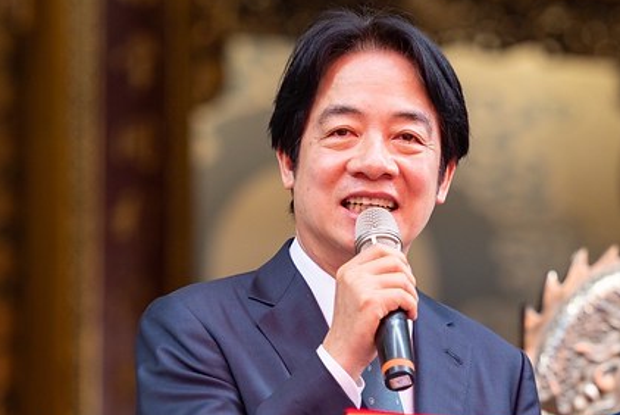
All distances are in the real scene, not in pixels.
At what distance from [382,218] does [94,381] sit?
314 inches

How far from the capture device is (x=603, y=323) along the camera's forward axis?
624 cm

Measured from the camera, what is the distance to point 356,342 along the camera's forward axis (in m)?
3.68

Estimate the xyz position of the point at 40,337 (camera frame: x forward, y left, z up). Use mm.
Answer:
(12173, 704, -339)

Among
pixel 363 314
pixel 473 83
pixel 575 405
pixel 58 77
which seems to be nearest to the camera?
pixel 363 314

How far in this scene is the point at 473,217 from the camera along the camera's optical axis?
558 inches

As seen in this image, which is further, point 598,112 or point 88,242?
point 598,112

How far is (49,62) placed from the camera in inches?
477

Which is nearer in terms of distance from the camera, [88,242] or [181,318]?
[181,318]

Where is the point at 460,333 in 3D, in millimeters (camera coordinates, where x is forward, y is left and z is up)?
(4366, -141, -118)

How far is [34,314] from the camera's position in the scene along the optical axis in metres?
12.2

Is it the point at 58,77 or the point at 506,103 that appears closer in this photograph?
the point at 58,77

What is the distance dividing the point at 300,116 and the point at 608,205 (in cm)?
1014

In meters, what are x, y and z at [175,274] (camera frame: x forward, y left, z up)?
(12.33, 0.36, -0.18)

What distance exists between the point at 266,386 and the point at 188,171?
8.36 meters

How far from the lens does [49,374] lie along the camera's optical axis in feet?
39.4

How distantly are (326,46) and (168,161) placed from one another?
8.21 m

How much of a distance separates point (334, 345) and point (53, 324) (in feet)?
27.4

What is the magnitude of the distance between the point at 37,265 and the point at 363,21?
8027mm

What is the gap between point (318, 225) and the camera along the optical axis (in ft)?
13.7

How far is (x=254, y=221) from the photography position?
13401mm

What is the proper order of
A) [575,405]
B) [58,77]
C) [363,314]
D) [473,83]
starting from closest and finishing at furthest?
[363,314], [575,405], [58,77], [473,83]

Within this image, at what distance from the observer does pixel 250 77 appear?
44.9 feet
